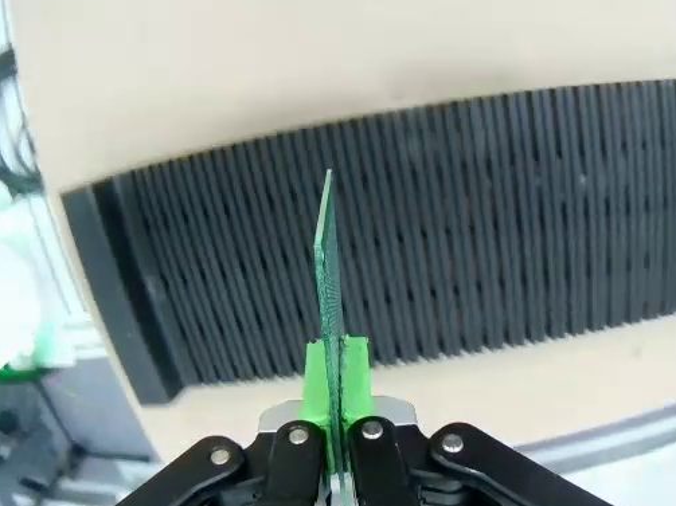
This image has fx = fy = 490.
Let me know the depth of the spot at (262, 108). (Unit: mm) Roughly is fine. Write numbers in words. Three hundred nineteen millimetres.
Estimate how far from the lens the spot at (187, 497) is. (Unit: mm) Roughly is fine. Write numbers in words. Ninety millimetres.
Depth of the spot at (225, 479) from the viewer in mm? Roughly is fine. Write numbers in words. Ninety-six millimetres.
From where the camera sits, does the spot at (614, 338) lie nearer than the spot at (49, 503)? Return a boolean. True
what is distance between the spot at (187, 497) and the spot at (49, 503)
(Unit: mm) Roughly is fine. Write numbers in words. Two thousand two hundred forty-eight millimetres.
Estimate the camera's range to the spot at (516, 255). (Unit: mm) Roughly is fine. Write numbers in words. Three hundred fourteen millimetres.
